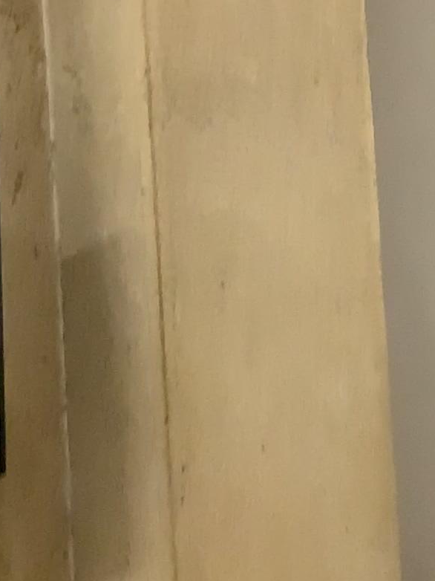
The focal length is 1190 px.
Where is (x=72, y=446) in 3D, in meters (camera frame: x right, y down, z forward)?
(-0.19, 0.20, 1.58)

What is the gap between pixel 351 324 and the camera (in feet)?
6.03

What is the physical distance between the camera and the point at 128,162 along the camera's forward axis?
1.52 m

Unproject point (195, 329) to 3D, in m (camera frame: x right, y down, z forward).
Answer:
(-0.03, 0.05, 1.56)

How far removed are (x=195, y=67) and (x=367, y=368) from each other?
566 mm

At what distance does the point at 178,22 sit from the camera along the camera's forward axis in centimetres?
159

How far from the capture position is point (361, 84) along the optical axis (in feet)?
6.17

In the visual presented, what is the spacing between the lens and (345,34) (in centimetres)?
190

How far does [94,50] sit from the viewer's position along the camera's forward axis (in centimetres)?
155

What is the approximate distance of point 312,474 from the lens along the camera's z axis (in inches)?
68.3

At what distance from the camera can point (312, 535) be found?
173 centimetres

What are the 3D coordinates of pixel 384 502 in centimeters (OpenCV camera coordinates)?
(26, 33, 186)

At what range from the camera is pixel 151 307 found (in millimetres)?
1519
